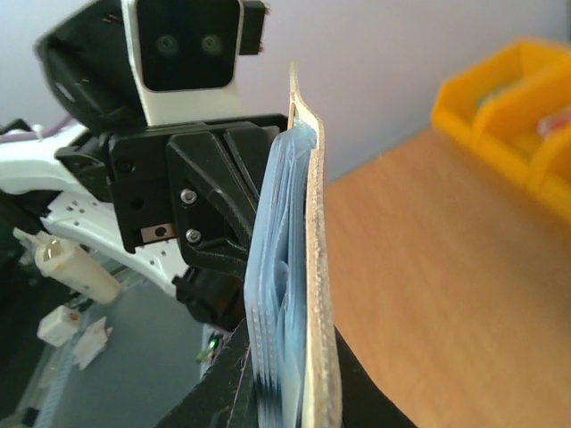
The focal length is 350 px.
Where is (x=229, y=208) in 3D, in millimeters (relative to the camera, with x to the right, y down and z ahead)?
(-19, -1, 126)

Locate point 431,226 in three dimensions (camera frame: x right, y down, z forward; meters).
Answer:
(0.213, 0.021, 0.502)

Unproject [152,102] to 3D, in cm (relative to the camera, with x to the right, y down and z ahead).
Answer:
(-5.6, -4.7, 15.0)

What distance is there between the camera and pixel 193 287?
43.6 centimetres

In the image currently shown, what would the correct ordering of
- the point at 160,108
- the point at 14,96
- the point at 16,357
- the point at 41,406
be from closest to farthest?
the point at 160,108 < the point at 14,96 < the point at 41,406 < the point at 16,357

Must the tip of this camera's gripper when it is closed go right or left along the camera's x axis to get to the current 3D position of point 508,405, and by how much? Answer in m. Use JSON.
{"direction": "right", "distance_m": 0.207}

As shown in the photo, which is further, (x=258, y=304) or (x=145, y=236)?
(x=145, y=236)

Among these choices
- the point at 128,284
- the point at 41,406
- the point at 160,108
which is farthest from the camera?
the point at 128,284

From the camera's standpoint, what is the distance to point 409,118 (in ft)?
2.37

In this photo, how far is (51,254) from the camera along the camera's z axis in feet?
2.29

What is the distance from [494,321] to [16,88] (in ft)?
2.52

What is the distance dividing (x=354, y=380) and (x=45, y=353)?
965 millimetres

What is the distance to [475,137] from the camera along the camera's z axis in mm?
513

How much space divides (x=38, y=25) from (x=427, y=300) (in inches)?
26.86

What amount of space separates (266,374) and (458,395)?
14.39 inches

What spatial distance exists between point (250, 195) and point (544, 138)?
537 mm

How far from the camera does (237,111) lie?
0.17 meters

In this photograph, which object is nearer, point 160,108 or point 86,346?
point 160,108

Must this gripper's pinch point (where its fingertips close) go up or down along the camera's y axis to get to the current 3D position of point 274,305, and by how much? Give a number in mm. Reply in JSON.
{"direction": "up", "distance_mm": 17}

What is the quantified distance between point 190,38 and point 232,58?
0.02 metres

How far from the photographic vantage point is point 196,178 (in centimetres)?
13.5

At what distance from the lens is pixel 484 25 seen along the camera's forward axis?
2.100ft

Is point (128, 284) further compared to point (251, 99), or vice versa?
point (128, 284)

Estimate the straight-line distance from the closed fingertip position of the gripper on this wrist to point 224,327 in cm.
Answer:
43.4

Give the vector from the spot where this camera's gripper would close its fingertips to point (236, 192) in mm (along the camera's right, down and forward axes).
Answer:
(-18, -41, 34)

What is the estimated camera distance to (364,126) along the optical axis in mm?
719

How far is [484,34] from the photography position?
0.65 m
